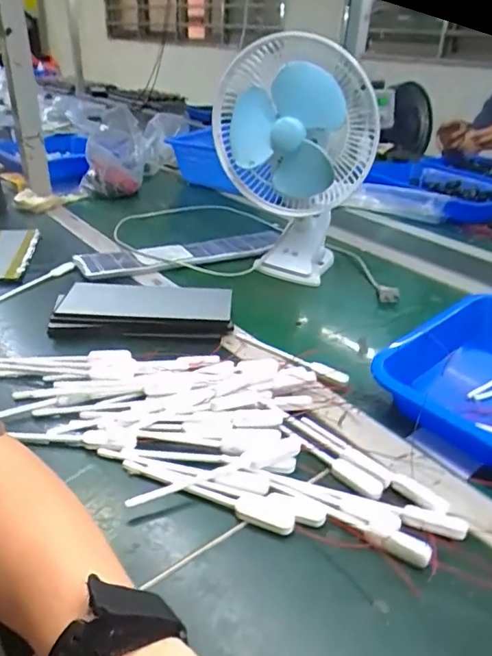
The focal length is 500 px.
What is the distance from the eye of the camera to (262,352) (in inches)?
21.65

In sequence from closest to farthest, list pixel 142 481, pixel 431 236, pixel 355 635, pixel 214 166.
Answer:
pixel 355 635 < pixel 142 481 < pixel 431 236 < pixel 214 166

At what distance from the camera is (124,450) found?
0.413 m

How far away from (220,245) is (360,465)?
0.482 m

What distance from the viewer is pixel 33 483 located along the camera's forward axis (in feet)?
1.000

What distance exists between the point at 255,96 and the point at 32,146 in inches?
20.22

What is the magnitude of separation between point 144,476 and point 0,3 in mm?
842

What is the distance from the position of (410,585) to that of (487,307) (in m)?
0.386

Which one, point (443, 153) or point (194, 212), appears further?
point (443, 153)

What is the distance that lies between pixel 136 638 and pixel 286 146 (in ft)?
1.928

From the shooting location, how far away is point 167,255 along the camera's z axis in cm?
75.3

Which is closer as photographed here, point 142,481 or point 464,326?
point 142,481

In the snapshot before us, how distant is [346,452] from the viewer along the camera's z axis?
0.420 metres

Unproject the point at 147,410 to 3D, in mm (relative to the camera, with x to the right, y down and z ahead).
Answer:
(-90, 76, 455)

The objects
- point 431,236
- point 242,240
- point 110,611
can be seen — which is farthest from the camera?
point 431,236

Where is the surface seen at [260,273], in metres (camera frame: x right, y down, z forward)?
(0.021, -0.083, 0.758)

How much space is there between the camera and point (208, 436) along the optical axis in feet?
1.422

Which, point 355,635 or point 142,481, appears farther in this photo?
point 142,481

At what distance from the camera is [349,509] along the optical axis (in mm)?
372

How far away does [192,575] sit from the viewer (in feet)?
1.110

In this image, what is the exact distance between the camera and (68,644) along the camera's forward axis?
21.4 cm

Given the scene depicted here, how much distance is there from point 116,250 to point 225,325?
0.938 feet

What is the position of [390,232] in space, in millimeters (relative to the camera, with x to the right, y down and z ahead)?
(296, -195, 1010)
